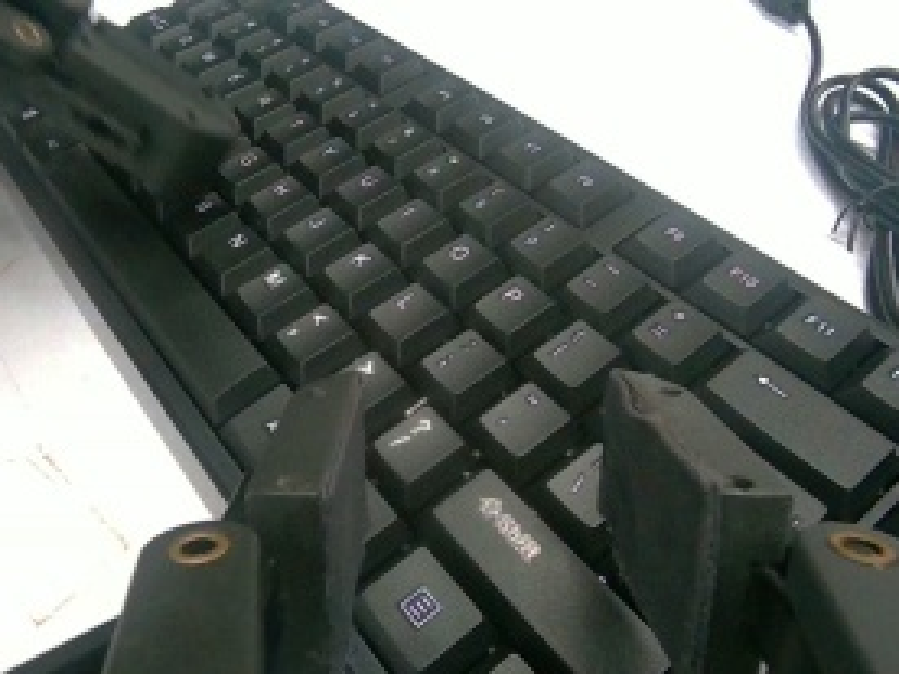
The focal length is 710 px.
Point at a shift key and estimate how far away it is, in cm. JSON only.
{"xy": [522, 574], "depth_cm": 12.0}
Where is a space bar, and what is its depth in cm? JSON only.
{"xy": [223, 372], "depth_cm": 15.4}
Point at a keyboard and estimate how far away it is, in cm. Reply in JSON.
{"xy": [415, 249], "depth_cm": 17.1}
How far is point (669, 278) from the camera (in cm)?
15.9
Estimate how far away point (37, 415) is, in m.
0.176
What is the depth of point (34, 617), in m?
0.144
